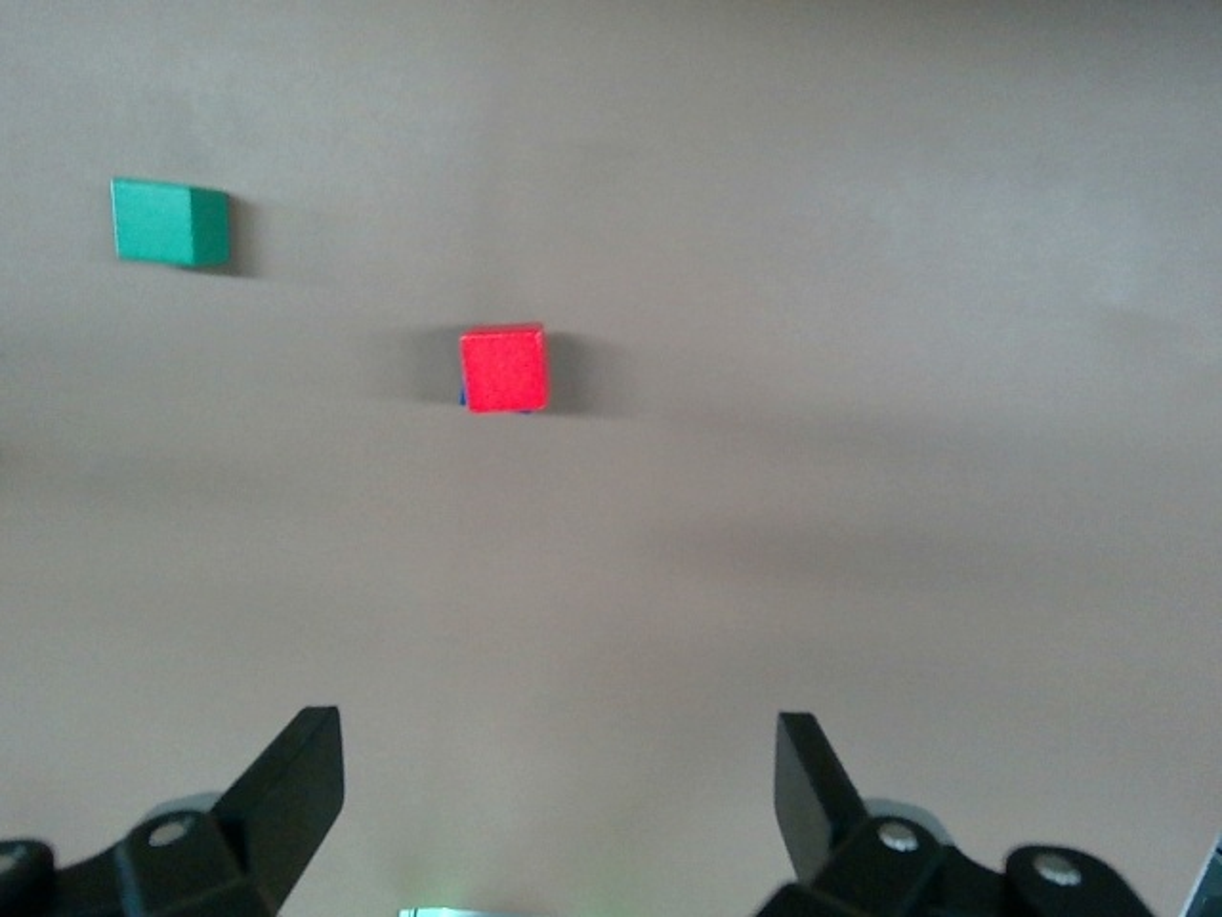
Query: How far is the green cube located at x=172, y=224 from me, looking through this camera?
Result: Around 470 millimeters.
Query: How far is the red block located at x=503, y=354 from me, looking through this camera?
Result: Around 489 millimeters.
Query: Jaw opening for the red block located at x=503, y=354?
Result: Around 57 millimeters.
